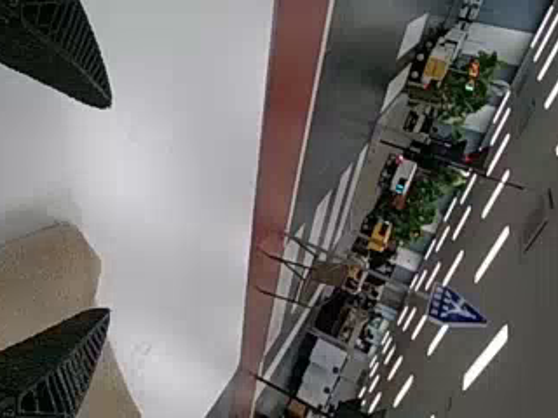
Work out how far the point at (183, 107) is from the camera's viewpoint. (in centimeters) 40.9 centimeters.
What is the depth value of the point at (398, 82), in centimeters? 667.2 centimeters.
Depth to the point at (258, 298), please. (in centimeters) 395.7 centimeters.
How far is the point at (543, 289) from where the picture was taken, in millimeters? 4303 millimeters.
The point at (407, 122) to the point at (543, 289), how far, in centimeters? 468.3 centimeters.
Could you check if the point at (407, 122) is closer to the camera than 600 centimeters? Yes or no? No.
